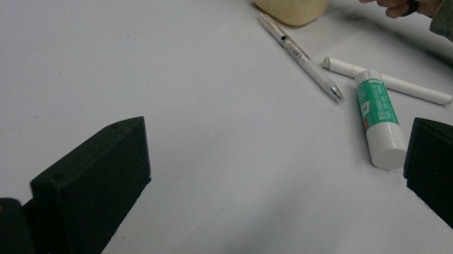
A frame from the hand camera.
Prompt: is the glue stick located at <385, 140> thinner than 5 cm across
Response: yes

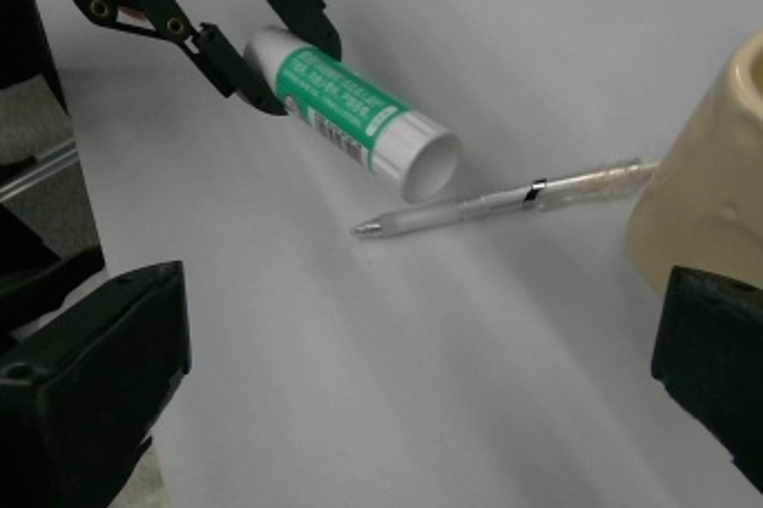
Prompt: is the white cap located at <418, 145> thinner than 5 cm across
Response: yes

